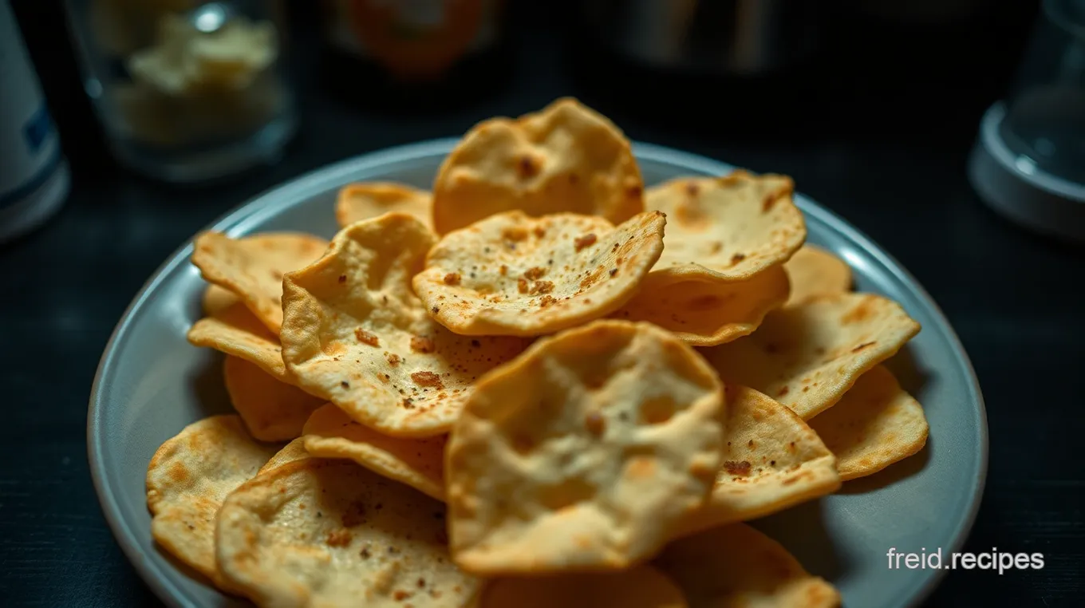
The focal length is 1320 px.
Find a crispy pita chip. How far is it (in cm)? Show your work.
Location: (581, 453)
Edge pixels: (451, 542), (708, 366)
Size in the image = √((708 − 451)² + (542 − 366)²) = 311 px
True size ≈ 7.2 cm
Distance from the camera = focal length × true size ÷ size in the image = 1320 × 7.2 ÷ 311 = 30.6 cm
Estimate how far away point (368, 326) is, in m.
0.36
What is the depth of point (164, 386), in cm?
36.7
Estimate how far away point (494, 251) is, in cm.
37.7
